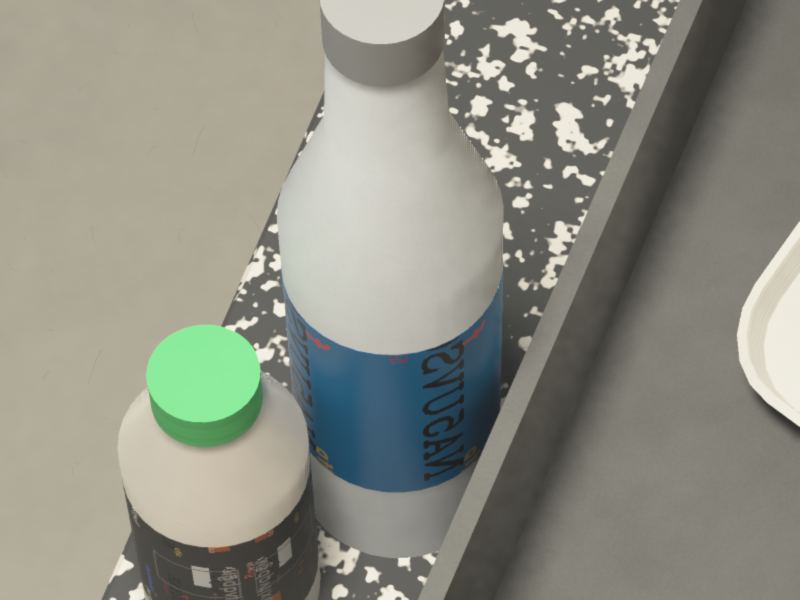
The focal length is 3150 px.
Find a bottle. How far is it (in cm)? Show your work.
Position in the image: (218, 476)
Edge pixels: (121, 474), (309, 458)
Apparent span = √((309 − 121)² + (474 − 458)²) = 189 px
Actual span ≈ 5.1 cm
Distance = focal length × actual span / apparent span = 3150 × 5.1 / 189 = 85.0 cm
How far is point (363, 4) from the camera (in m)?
0.75
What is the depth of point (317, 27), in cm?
217.9
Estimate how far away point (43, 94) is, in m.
2.15
